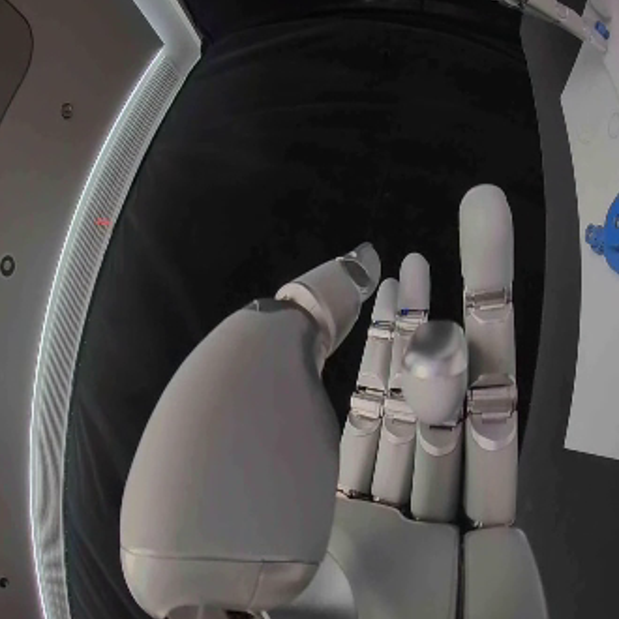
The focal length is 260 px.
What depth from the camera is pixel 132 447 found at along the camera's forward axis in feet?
2.337

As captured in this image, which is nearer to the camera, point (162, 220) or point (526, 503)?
point (526, 503)

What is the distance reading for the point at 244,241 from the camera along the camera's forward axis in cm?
70.8

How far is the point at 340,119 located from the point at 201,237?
1.699ft

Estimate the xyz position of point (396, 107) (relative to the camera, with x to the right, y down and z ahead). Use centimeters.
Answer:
(23.5, -46.0, 61.9)

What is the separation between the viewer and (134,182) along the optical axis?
117.5 centimetres

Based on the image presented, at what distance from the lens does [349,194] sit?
0.606m

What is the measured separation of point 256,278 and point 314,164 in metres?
0.299

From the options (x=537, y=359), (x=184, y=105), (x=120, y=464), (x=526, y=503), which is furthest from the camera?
(x=184, y=105)

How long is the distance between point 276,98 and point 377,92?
1.249 ft

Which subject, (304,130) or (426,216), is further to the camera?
(304,130)

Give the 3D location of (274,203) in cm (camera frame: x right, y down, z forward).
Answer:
(-9.7, -23.9, 69.7)

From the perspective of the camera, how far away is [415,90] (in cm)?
61.1

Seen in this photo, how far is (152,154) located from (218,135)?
554mm

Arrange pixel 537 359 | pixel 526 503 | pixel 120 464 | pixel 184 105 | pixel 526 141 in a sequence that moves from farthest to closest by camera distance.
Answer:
pixel 184 105 > pixel 120 464 > pixel 526 141 > pixel 537 359 > pixel 526 503

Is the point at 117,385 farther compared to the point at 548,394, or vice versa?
the point at 117,385

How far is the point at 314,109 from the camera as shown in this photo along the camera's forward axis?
2.430 ft

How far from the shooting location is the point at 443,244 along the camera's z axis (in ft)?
1.704

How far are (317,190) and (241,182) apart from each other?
0.285m

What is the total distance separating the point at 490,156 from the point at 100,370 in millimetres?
1503

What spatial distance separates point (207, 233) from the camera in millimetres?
783

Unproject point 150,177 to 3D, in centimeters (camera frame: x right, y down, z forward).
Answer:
(-78.5, -54.5, 109.0)

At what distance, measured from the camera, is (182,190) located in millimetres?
919
